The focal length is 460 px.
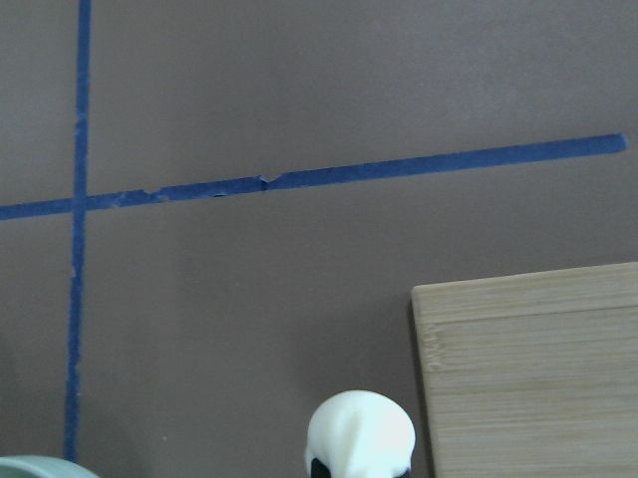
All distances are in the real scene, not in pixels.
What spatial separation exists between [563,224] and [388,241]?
9.1cm

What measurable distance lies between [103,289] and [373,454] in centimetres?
22.1

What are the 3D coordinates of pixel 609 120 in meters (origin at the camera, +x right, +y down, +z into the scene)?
(0.154, -0.062, 0.244)

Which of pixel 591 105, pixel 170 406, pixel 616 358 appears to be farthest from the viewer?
pixel 170 406

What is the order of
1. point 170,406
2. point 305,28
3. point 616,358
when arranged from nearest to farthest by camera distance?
point 616,358, point 170,406, point 305,28

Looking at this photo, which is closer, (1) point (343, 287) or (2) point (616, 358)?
(2) point (616, 358)

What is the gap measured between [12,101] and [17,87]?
0.43 inches

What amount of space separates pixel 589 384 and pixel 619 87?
157 mm

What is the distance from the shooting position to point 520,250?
9.56 inches

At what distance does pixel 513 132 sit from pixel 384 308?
0.12m

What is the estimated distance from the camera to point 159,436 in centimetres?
26.9

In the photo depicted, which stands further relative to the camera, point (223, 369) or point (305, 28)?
point (305, 28)

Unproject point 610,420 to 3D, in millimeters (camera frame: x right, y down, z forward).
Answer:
(131, 83, 207)

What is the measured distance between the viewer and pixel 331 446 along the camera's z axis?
14.1 cm

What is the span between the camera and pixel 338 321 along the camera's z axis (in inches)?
10.13

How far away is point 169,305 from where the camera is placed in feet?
0.92

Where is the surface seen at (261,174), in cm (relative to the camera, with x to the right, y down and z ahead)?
(-3.6, -3.8, 28.1)

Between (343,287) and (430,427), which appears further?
(343,287)

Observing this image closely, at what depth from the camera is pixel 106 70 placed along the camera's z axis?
31.8cm

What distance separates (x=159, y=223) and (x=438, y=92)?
18.7cm

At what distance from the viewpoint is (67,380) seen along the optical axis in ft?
0.94

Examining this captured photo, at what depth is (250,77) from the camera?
0.29 metres

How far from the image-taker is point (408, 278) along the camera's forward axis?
0.830 feet
